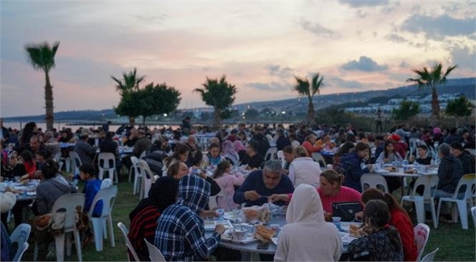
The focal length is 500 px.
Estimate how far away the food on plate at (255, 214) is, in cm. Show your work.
Edge pixels: (243, 214), (270, 214)
Real span ≈ 26.8 cm
Span in the image = 270 − 243 = 27 px
Depth = focal length × real span / span in the image = 500 × 26.8 / 27 = 496.3 cm
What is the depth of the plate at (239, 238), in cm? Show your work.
Edge pixels: (221, 236), (257, 239)
Real span ≈ 29.9 cm
Span in the image = √((257 − 221)² + (239 − 236)²) = 36 px
Depth = focal length × real span / span in the image = 500 × 29.9 / 36 = 415.3 cm
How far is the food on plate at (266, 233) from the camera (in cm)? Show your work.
Edge pixels: (254, 232), (275, 232)
Real span ≈ 17.2 cm
Span in the image = 275 − 254 = 21 px
Depth = focal length × real span / span in the image = 500 × 17.2 / 21 = 409.5 cm
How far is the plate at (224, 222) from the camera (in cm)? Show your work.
Edge pixels: (204, 226), (232, 224)
Real span ≈ 26.5 cm
Span in the image = √((232 − 204)² + (226 − 224)²) = 28 px
Depth = focal length × real span / span in the image = 500 × 26.5 / 28 = 473.2 cm
